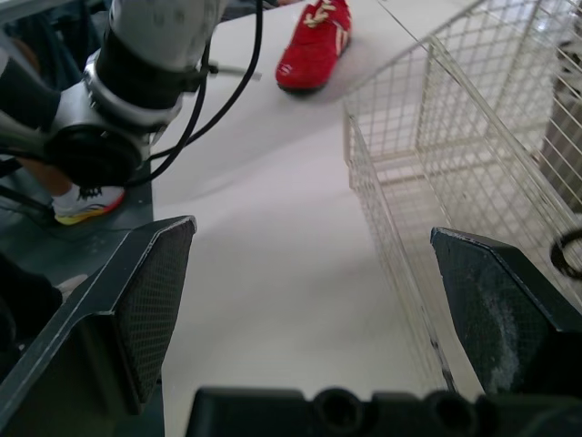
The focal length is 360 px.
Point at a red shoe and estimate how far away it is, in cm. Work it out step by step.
Pixel: (320, 40)
Edges: (294, 35), (339, 57)
Span in pixels = sqrt((339 - 294)**2 + (57 - 35)**2) = 50 px
Real span ~ 6.4 cm
Distance = focal length * real span / span in pixels = 360 * 6.4 / 50 = 46.1 cm
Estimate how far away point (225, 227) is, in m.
0.345
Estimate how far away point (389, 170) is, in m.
0.344
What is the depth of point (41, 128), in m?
0.252
